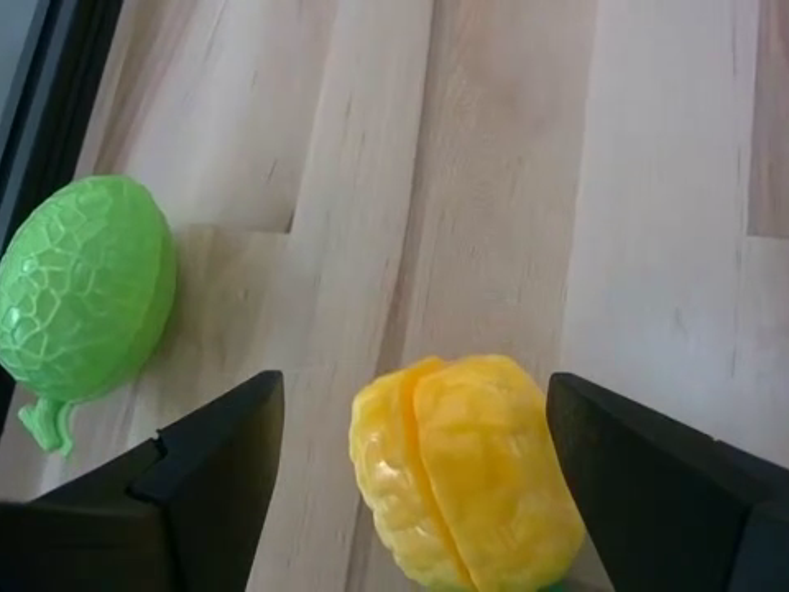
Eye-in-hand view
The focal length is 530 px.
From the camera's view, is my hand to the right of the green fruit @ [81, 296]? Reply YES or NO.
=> YES
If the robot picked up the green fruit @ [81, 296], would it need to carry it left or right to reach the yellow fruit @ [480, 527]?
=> right
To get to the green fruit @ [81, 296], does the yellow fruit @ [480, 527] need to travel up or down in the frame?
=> up
